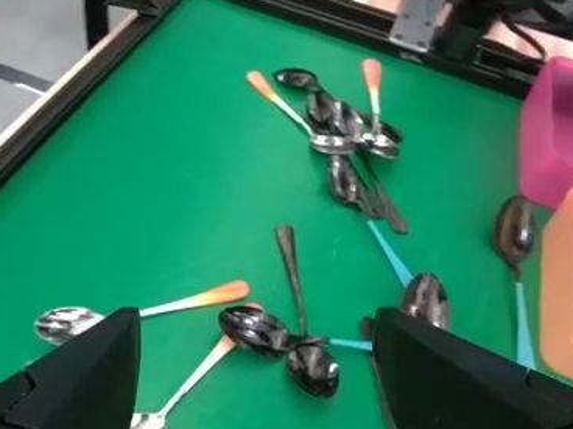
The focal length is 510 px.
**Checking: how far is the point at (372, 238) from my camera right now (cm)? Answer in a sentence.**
The point at (372, 238) has a depth from the camera of 48.4 centimetres.

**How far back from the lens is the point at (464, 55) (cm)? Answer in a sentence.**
Seen from the camera, the point at (464, 55) lies at a depth of 67.2 centimetres.

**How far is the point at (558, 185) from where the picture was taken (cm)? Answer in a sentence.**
The camera is separated from the point at (558, 185) by 52.8 centimetres.

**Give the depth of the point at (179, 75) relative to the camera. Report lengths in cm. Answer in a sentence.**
In this image, the depth of the point at (179, 75) is roughly 57.4 centimetres.

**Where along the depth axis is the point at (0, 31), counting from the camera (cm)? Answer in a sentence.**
The estimated depth of the point at (0, 31) from the camera is 181.0 centimetres.

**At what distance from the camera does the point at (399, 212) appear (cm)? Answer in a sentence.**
The distance between the lens and the point at (399, 212) is 50.9 centimetres.

